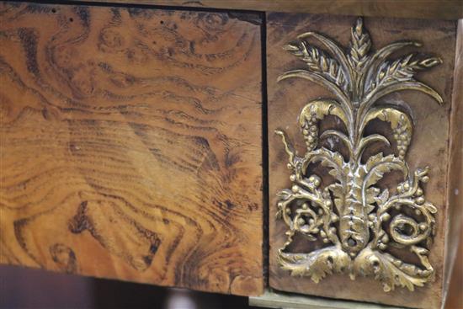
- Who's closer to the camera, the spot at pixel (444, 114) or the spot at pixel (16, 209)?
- The spot at pixel (444, 114)
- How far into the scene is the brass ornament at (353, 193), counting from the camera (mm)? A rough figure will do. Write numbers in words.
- Five hundred seventy-one millimetres
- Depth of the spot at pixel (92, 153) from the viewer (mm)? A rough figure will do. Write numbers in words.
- Six hundred eleven millimetres
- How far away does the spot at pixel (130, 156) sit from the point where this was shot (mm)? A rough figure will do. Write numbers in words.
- Six hundred four millimetres
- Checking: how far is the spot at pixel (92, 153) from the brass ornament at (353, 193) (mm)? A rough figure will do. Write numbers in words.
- One hundred sixteen millimetres
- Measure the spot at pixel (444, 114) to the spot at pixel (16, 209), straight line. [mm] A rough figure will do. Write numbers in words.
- One hundred ninety-nine millimetres
